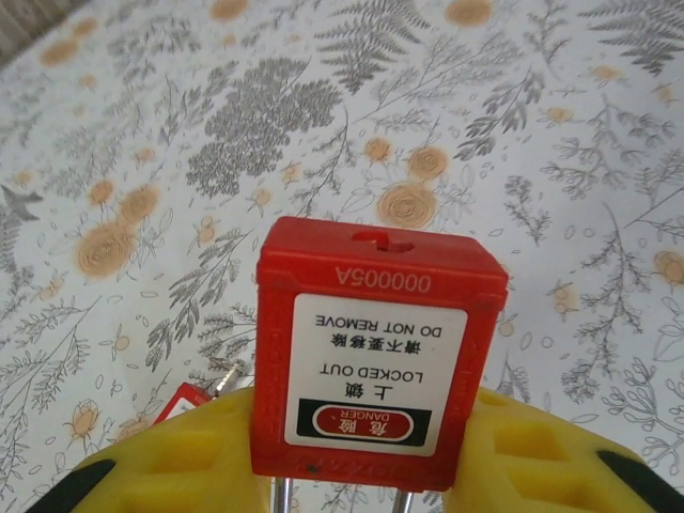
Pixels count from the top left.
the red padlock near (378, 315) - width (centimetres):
4
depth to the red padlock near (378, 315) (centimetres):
6
